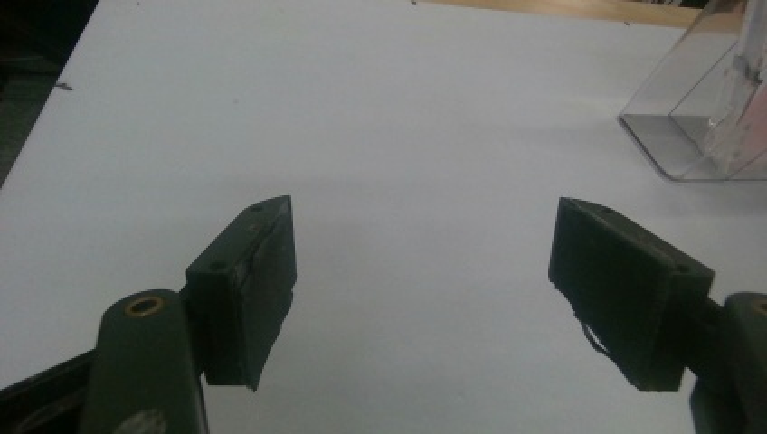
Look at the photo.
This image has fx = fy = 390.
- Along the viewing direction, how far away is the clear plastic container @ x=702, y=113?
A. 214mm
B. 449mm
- A. 214mm
